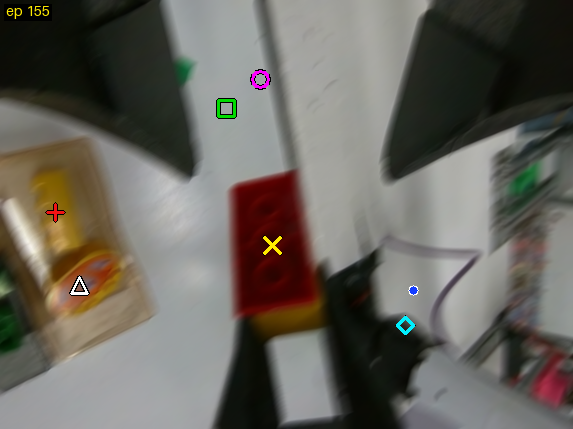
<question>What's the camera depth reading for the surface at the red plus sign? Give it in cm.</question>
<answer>Roughly 27.7 cm.</answer>
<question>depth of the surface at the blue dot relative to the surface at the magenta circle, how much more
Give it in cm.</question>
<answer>Depth difference is 27.5 cm.</answer>
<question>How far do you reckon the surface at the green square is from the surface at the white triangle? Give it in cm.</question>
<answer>About 22.5 cm apart.</answer>
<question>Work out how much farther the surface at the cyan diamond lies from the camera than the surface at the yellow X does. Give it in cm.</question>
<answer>It's 33.5 cm farther away.</answer>
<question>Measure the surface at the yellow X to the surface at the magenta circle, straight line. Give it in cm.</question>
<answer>Best guess: 30.2 cm.</answer>
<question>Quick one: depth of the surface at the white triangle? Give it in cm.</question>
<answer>The surface at the white triangle sits about 29.6 cm away.</answer>
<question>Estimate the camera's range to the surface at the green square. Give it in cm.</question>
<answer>38.0 cm from the camera.</answer>
